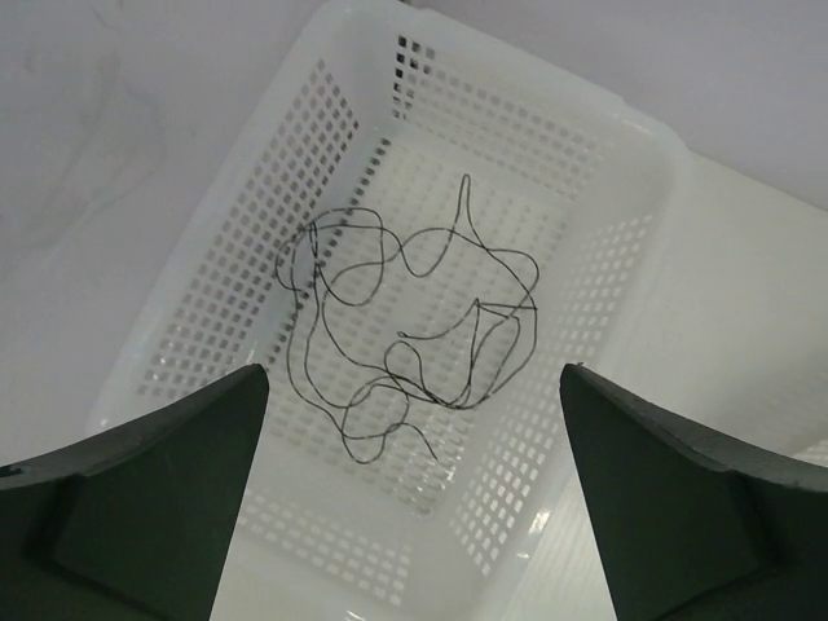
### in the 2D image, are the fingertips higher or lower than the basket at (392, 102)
Lower.

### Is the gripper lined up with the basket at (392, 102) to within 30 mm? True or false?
False.

